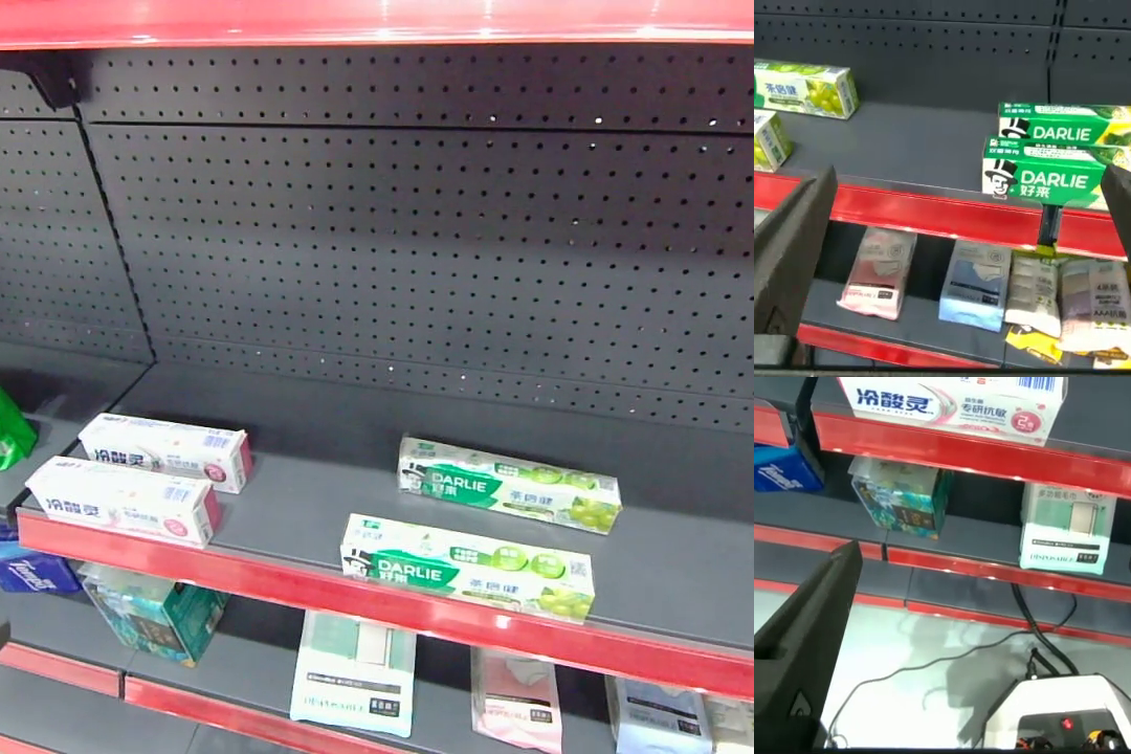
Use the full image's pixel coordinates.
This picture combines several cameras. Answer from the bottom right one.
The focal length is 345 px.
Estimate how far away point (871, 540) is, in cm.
71.3
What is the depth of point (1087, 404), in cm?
35.3
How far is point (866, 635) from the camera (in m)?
1.169
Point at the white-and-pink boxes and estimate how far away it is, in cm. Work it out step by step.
Position in the image: (953, 403)
Edge pixels: (852, 412), (1058, 412)
Size in pixels = 1058 − 852 = 206 px
Actual size ≈ 19.0 cm
Depth = focal length × actual size / size in pixels = 345 × 19.0 / 206 = 31.8 cm
